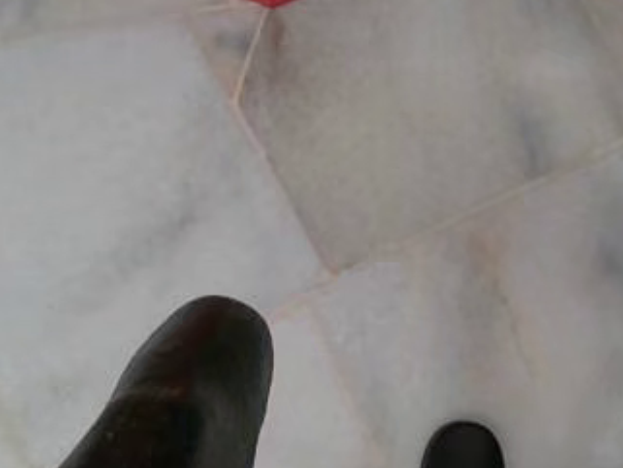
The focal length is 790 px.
what is distance of the spot at (505, 224) to the camera
Tell me briefly. Close to 66.2 centimeters.
Tell me the distance from the viewpoint to the spot at (216, 274). Tell me briefly. That's 67.0 centimeters.
Give me the depth of the spot at (191, 28). Tell me briefly. Roughly 71.1 centimeters from the viewpoint.
Pick the nearer of the spot at (499, 230) and the spot at (187, 432). Tell me briefly. the spot at (187, 432)
Not the pixel distance, the real one: how far is the spot at (191, 28) from the spot at (499, 230)? Tell me briefly. Best guess: 31.3 centimeters.
Say the depth of the spot at (610, 292). Tell me briefly. Somewhere near 64.6 centimeters.
